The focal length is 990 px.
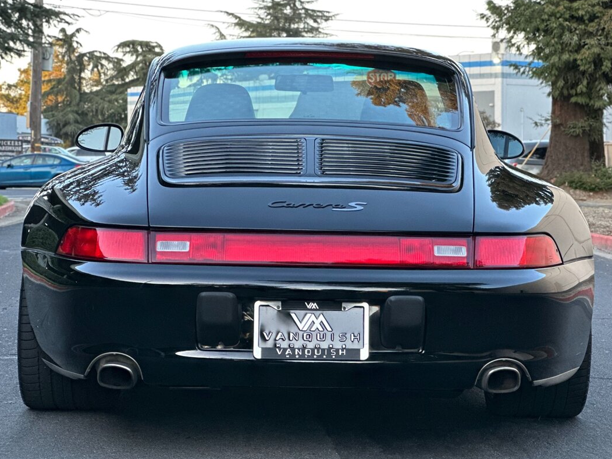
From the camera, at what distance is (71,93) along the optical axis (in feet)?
234

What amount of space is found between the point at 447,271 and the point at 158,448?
1259 millimetres

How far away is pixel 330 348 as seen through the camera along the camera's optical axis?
10.5 feet

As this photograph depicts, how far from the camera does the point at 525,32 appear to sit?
849 inches

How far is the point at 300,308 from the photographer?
320cm

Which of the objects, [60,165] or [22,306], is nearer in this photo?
[22,306]

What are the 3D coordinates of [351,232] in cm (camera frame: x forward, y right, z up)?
(322, 15, -1)

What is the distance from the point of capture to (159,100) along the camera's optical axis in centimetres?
399

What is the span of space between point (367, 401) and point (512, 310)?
1.22 metres

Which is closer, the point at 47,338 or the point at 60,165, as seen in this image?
the point at 47,338

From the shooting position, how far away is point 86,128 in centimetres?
562

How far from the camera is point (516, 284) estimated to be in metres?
3.25

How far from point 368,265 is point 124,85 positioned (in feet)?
226

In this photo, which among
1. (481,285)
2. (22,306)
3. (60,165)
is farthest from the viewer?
(60,165)

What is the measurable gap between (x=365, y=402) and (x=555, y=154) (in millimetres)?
18551

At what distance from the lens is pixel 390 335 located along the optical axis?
321 cm

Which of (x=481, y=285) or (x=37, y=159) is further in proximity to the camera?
(x=37, y=159)

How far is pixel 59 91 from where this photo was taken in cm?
7126

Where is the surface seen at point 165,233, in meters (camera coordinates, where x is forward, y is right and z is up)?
(3.24, -0.46, -0.01)

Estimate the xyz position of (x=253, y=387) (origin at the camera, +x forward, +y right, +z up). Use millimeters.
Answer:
(3401, -181, -545)

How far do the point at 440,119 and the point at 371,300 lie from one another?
1036 mm

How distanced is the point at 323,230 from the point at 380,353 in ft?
1.46

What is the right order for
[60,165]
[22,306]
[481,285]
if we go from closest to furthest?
1. [481,285]
2. [22,306]
3. [60,165]
